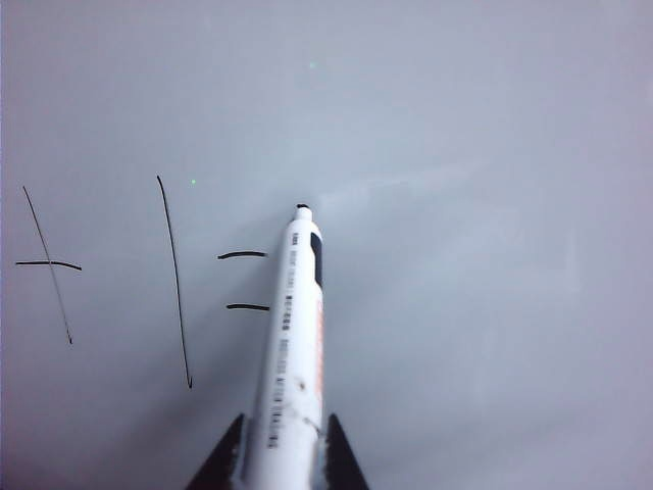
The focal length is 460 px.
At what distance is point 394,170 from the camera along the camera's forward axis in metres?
0.168

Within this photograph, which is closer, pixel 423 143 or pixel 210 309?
pixel 423 143

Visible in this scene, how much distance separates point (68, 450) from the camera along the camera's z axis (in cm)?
35.5

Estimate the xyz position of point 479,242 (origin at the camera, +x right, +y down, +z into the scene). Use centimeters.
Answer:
(5.2, 0.0, 16.6)

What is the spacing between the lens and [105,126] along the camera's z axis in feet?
0.696

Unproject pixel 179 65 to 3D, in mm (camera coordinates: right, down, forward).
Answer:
(-61, -71, 186)

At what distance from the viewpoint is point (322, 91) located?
0.547 feet

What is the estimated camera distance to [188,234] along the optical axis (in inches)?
8.60

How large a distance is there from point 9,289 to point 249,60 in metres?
0.235

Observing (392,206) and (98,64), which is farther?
(98,64)

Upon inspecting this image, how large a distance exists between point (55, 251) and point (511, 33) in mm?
252

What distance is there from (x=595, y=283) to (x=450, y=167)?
6.1 centimetres

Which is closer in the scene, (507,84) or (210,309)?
(507,84)

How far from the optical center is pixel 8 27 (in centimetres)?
21.3

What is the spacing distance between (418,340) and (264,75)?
12.1cm

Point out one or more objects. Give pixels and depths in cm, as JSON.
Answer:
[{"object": "math problem", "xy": [154, 277], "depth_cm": 23.9}, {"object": "marker pen", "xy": [291, 348], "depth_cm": 11.1}, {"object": "whiteboard", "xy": [490, 204], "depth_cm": 15.9}]

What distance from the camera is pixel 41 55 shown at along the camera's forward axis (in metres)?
0.212

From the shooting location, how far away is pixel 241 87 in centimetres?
17.9
